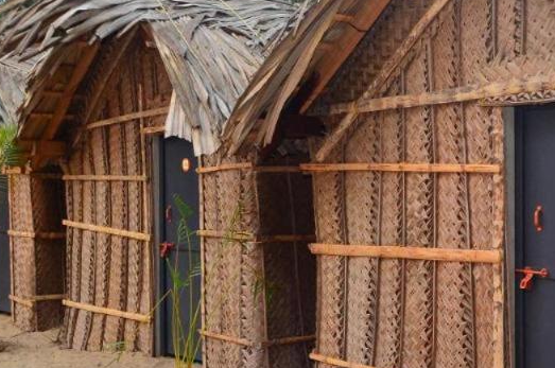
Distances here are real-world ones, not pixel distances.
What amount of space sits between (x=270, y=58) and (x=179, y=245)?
272 centimetres

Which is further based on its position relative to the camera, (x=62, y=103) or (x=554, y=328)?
(x=62, y=103)

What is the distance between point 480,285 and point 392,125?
1.19 meters

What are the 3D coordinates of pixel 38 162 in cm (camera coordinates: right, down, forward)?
(-221, -20, 928)

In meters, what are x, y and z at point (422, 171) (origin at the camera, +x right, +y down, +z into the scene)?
(0.88, -0.08, 5.64)

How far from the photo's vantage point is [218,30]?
758 cm

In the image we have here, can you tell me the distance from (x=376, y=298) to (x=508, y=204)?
4.07 ft

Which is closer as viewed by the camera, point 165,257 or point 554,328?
point 554,328

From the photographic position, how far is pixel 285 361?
23.2ft

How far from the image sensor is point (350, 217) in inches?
244

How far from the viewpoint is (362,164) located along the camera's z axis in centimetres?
603

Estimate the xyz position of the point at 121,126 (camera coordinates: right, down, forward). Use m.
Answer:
(-1.35, -0.51, 8.61)

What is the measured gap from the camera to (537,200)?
16.7ft

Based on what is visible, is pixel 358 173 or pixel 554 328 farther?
pixel 358 173

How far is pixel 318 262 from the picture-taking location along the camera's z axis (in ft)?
21.2

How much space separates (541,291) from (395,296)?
107 centimetres

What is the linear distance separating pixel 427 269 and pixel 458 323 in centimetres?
41

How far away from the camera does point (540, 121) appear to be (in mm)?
5080

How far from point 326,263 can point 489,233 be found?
1482 mm

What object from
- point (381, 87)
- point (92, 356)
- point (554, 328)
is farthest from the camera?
point (92, 356)

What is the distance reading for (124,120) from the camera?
849cm

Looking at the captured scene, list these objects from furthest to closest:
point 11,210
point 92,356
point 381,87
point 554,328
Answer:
1. point 11,210
2. point 92,356
3. point 381,87
4. point 554,328

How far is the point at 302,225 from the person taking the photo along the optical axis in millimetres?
7175
